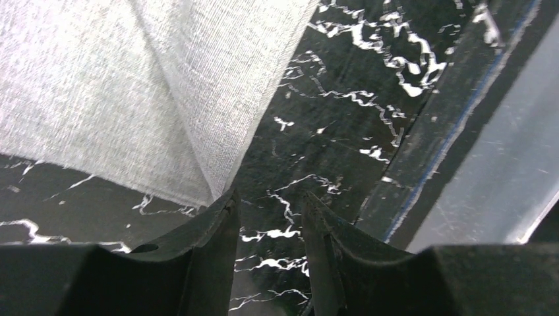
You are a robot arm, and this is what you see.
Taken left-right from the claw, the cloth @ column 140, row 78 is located 67 millimetres left.
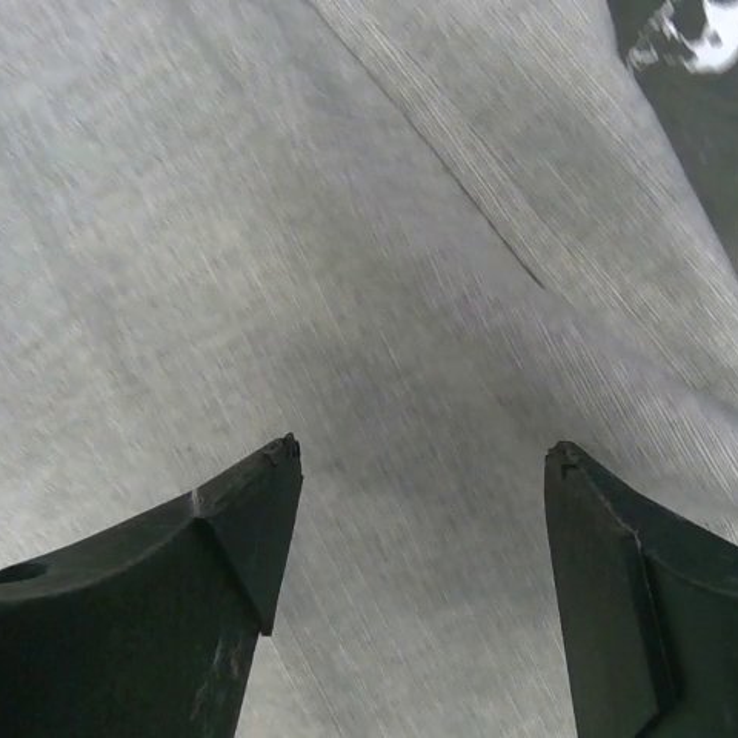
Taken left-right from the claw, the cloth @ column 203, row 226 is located 59 millimetres left.
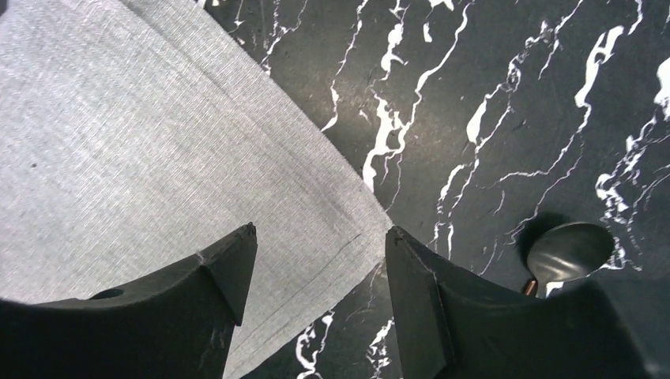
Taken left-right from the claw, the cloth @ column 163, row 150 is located 100 millimetres left.
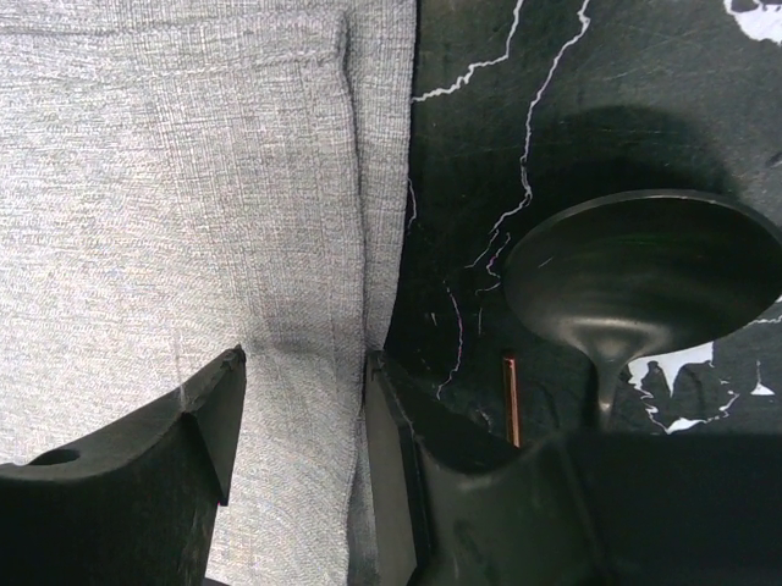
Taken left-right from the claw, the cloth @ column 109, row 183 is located 55 millimetres left.
